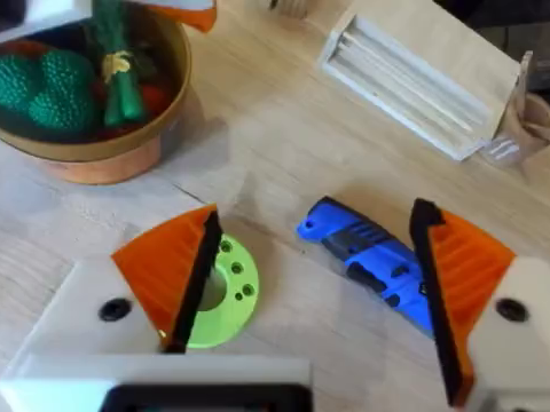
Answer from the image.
nearer the camera, the lime-green disc at (225, 291) or the slatted wooden crate at (425, 85) - the lime-green disc
the utility knife at (374, 258) depth (from camera) - 0.332m
the spot at pixel (461, 45) depth - 0.413m
the spot at pixel (440, 48) z distance from camera - 0.405m
distance camera to the spot at pixel (321, 188) - 0.390m
